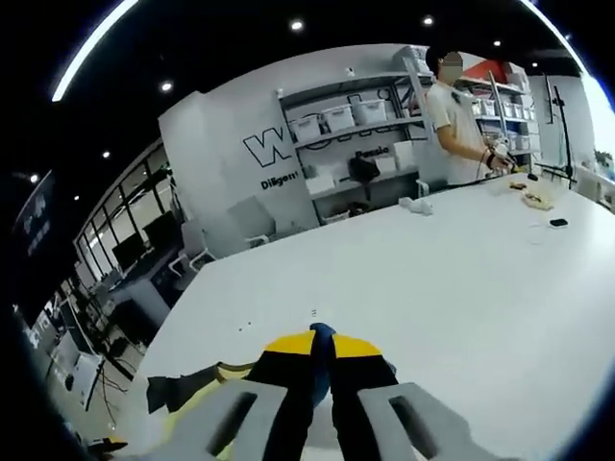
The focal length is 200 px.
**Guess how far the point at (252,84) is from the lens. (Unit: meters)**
approx. 1.948 meters

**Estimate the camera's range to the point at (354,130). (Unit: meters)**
approx. 1.755 meters

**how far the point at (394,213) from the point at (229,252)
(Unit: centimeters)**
approx. 231.1 centimeters

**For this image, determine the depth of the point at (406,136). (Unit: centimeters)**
approx. 233.0 centimeters

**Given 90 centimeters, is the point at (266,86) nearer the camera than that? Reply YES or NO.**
NO

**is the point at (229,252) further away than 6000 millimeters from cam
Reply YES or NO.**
NO

